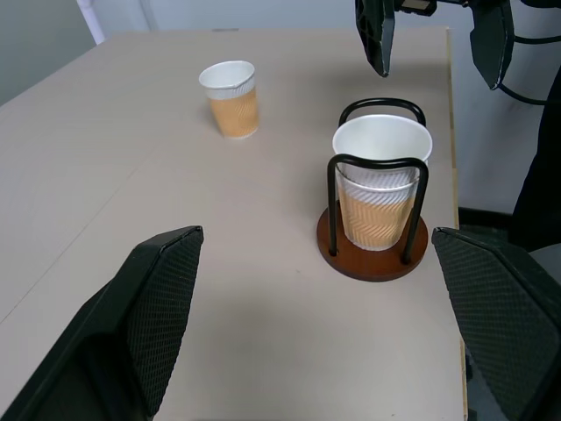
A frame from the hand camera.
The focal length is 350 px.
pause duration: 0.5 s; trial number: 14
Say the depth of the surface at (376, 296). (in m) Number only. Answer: 0.290
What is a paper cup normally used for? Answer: A paper cup is normally used for holding a beverage for drinking.
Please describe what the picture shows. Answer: The picture shows a pale tabletop with white and tan paper cups, some of them in a holder with a round brown base and black bars, with dark gripper parts visible at the edges.
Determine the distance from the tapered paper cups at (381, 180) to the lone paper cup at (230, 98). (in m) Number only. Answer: 0.254
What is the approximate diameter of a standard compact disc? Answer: About 12 centimetres
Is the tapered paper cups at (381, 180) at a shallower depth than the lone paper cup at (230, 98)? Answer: yep
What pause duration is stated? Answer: 0.5 s
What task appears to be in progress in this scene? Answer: The robot appears to be collecting paper cups and stacking them in a holder.
